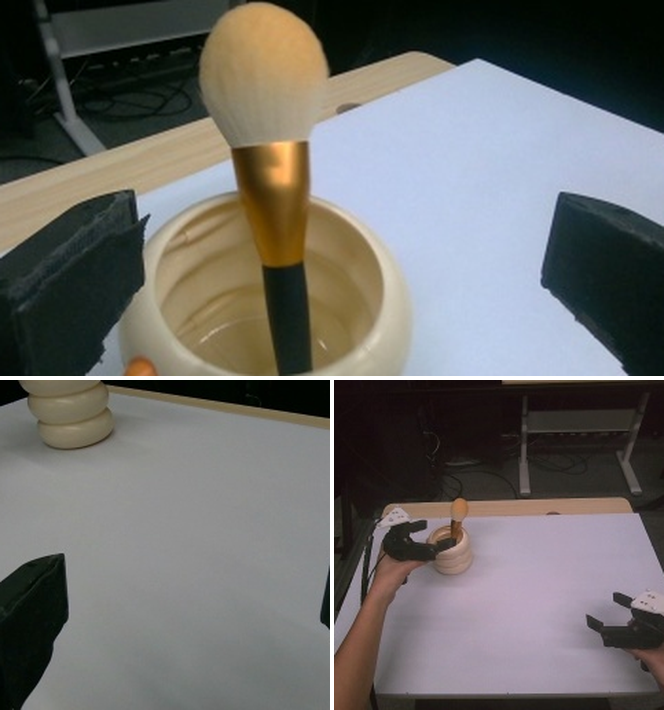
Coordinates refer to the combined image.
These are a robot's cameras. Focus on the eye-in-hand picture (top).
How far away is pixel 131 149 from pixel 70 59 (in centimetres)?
164.0

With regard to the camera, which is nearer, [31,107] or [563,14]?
[563,14]

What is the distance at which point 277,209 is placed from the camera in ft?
0.49

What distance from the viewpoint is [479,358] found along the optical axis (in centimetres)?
24.1

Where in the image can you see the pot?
(388, 331)

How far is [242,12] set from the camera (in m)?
0.14

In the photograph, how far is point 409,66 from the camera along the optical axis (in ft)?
1.98

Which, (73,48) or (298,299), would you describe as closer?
(298,299)

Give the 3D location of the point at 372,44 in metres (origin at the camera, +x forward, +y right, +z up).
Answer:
(1.523, 0.149, 0.531)

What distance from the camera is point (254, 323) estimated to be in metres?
0.22

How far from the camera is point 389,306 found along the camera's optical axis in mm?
141

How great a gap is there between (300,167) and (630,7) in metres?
0.92

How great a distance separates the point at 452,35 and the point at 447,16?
0.06 m

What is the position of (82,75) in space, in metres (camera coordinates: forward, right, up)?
(1.720, -1.102, 0.498)

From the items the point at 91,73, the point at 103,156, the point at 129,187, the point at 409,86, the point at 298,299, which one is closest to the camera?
the point at 298,299

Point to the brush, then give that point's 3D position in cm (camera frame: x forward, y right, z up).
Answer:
(266, 75), at (13.5, -2.2, 3.8)

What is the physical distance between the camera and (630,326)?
0.245ft

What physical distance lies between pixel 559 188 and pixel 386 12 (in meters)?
1.21

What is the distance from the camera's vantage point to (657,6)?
775 mm
